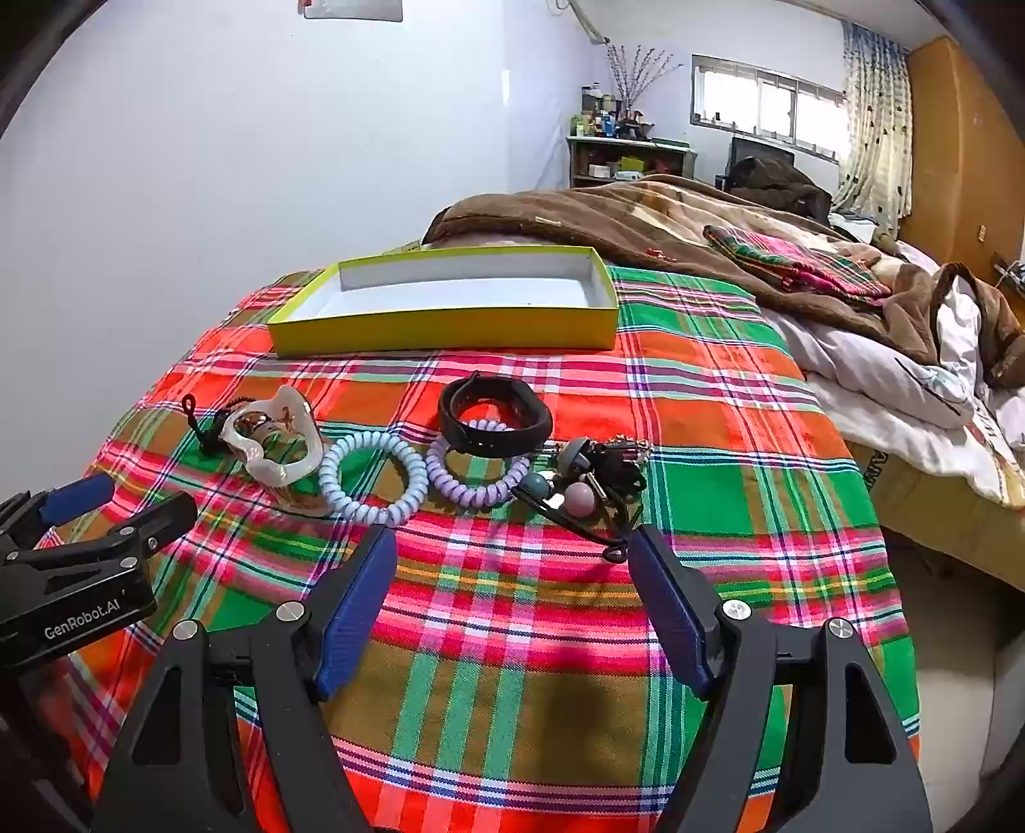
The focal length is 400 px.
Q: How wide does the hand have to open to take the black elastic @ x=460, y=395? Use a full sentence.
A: The black elastic @ x=460, y=395 measures 5.7 cm across.
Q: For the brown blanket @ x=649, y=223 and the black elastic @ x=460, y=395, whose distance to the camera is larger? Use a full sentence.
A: In this photo, of the brown blanket @ x=649, y=223 and the black elastic @ x=460, y=395, the more distant one is the brown blanket.
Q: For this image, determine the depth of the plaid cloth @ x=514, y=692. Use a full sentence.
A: The z-distance from the camera to the plaid cloth @ x=514, y=692 is 11.4 cm.
